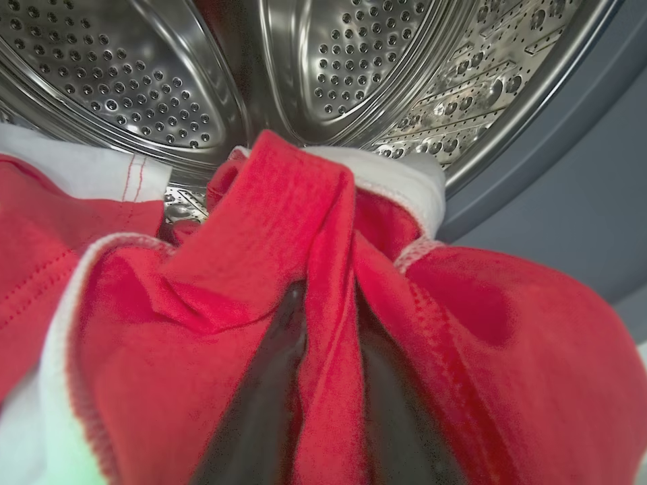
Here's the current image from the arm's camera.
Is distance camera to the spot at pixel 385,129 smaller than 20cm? Nope.
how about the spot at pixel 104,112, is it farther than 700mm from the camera Nope.
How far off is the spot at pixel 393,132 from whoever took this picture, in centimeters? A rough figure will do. Approx. 34cm.
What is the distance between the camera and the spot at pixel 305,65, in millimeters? Approx. 355mm.
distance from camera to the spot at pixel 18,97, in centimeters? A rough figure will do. Approx. 33cm.
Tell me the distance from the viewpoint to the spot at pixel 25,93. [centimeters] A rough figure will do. Approx. 33cm.
